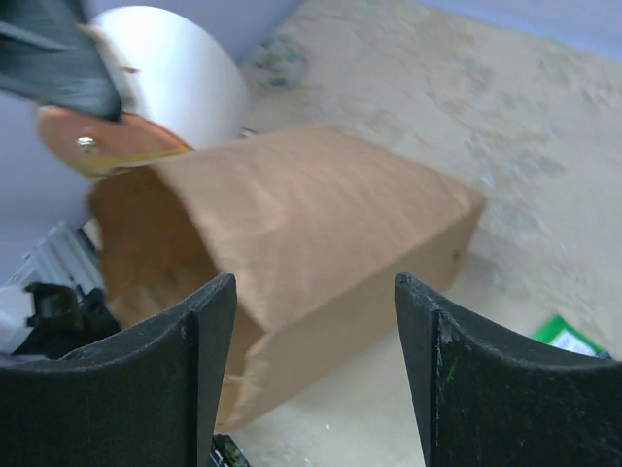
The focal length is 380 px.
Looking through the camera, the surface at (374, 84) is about 62.5cm away.
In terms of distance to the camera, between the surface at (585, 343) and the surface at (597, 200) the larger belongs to the surface at (597, 200).
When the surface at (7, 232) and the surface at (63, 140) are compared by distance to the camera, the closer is the surface at (63, 140).
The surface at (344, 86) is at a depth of 64.4cm.
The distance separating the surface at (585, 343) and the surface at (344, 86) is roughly 50.3cm.
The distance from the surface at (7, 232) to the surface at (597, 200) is 90.2cm.
